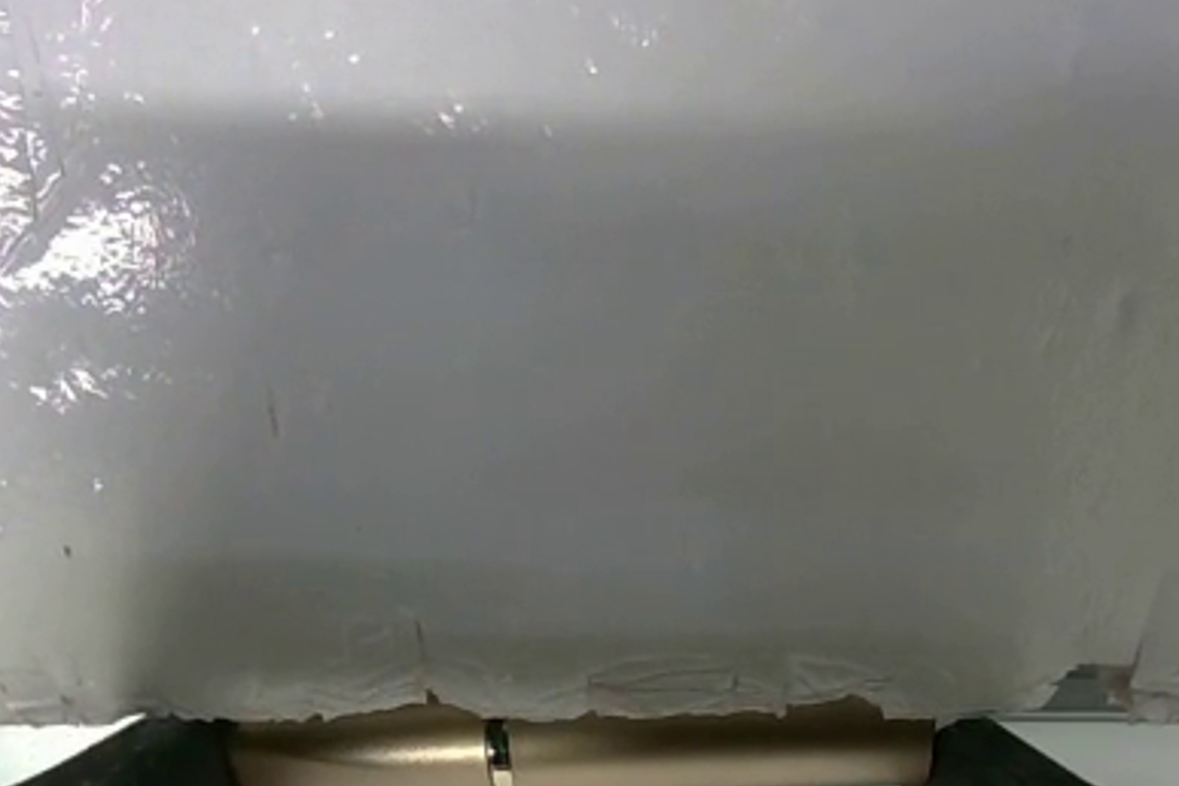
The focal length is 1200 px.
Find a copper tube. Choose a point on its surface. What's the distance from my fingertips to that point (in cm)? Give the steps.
Where the fingertips would meet: pixel (584, 714), depth ≈ 14.9 cm
Copper tube: pixel (428, 760), depth ≈ 13.0 cm
Forward = object depth − fingertip depth = 13.0 − 14.9 = -1.9 cm
Right of the fingertips ≈ -1.6 cm
Down from the fingertips ≈ 0.3 cm
Distance = √(forward² + right² + down²) = √((-1.9)² + (-1.6)² + 0.3²) = 2.5 cm
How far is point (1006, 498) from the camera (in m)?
0.109
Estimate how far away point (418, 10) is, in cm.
9.1
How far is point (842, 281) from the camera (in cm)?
10.0
